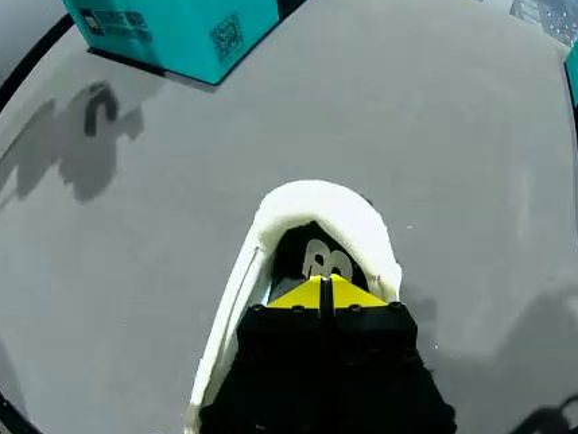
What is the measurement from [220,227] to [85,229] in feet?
0.519

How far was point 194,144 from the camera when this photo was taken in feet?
0.825

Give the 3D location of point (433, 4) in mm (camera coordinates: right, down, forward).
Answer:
(198, -297, 284)

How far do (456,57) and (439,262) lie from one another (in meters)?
0.234

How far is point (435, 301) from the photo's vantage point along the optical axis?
178 millimetres

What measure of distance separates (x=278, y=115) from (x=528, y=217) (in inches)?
9.60

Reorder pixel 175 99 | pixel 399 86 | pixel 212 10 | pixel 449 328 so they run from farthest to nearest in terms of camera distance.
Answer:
pixel 175 99
pixel 399 86
pixel 212 10
pixel 449 328

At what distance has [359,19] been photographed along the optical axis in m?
0.284

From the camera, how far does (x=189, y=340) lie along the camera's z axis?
0.195 m

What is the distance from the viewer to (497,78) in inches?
8.97

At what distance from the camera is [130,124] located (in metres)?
0.277

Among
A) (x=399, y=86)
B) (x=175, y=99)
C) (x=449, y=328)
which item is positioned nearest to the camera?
(x=449, y=328)

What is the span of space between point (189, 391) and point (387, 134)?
0.266 m

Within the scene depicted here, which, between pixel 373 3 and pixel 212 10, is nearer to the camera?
pixel 212 10

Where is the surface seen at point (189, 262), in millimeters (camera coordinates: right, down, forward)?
(-79, 37, 215)

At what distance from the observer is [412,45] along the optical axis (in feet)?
0.847

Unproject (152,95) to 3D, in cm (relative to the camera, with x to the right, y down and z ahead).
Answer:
(-16.4, -13.4, 28.6)

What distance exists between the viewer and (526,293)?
0.162 metres

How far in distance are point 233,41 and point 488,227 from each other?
297 mm

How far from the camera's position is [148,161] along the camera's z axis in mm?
254

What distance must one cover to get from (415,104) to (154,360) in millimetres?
320

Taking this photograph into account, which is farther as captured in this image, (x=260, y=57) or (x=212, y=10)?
(x=260, y=57)

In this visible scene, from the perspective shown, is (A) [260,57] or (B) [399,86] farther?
(A) [260,57]
